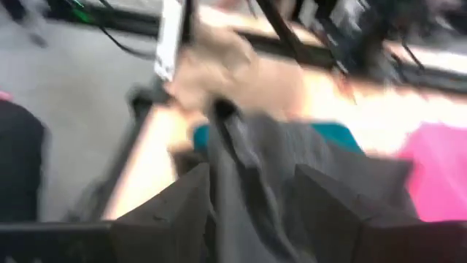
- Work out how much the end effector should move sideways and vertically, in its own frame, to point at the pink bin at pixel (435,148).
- Right by 24.2 cm and down by 6.5 cm
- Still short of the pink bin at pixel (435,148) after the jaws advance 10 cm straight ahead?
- Yes
